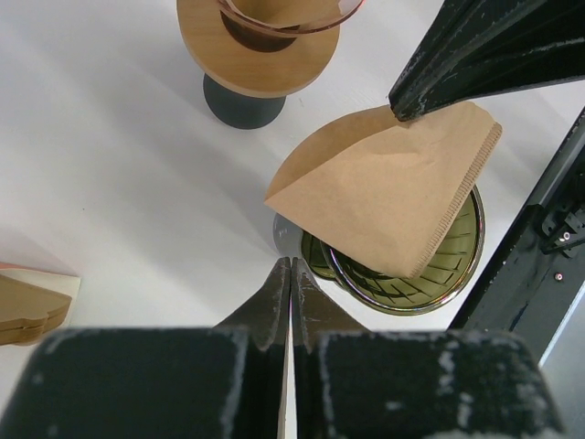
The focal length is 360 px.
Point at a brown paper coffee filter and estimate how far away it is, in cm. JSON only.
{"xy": [377, 185], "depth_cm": 17.4}
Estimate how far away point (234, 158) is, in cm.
39.1
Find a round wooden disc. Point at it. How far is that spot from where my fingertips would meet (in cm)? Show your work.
Where the fingertips would meet: at (291, 264), depth ≈ 14.9 cm
Round wooden disc: at (252, 73), depth ≈ 25.8 cm
Ahead = object depth - fingertip depth = 25.8 - 14.9 = 10.9 cm
Right of the fingertips ≈ -2.9 cm
Down from the fingertips ≈ -12.6 cm
Total distance = √(ahead² + right² + down²) = √(10.9² + (-2.9)² + (-12.6)²) = 16.9 cm
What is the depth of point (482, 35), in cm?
11.5
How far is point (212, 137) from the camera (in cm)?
38.6
